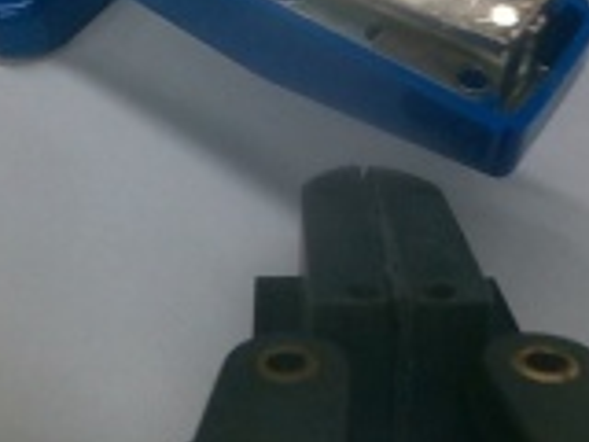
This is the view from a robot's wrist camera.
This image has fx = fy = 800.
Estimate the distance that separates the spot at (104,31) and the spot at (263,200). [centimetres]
about 4.7 centimetres
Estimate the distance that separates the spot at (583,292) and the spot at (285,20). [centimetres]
about 5.9 centimetres
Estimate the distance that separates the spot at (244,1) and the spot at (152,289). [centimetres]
about 4.4 centimetres
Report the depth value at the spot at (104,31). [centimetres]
about 14.5 centimetres
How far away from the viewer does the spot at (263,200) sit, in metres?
about 0.127 metres
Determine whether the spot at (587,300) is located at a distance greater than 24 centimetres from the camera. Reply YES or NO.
NO
